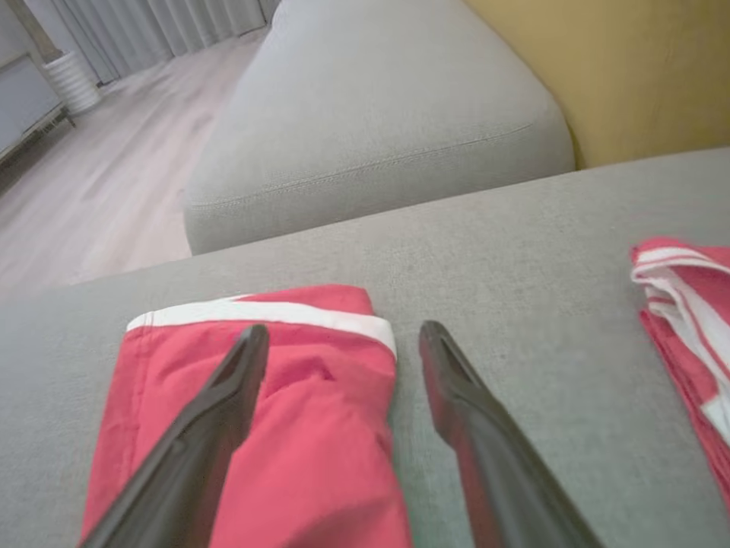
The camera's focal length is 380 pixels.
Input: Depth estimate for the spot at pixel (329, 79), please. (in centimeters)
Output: 65.9cm
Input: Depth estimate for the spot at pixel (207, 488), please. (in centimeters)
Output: 6.3cm
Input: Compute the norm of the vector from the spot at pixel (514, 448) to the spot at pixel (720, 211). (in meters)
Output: 0.299m
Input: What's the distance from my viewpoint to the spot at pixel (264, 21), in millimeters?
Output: 3199mm
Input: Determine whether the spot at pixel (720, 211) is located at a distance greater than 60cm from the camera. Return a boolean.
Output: False
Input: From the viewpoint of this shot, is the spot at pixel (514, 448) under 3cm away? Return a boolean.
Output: False
